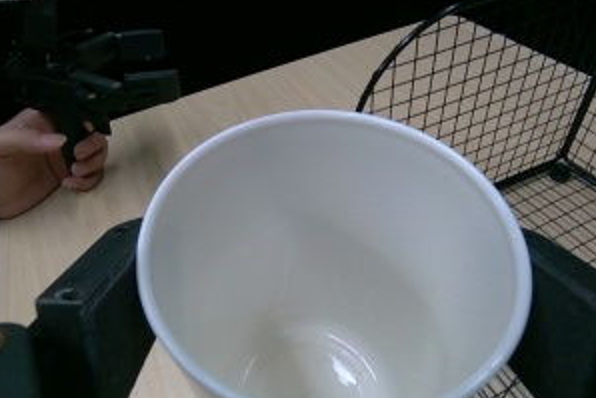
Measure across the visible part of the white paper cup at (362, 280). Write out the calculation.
Real size: about 6.5 cm
Opposite edges: (137, 280), (531, 280)
Size in the image = 531 - 137 = 394 px
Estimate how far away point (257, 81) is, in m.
0.524
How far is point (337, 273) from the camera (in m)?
0.123
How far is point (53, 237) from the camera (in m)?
0.375
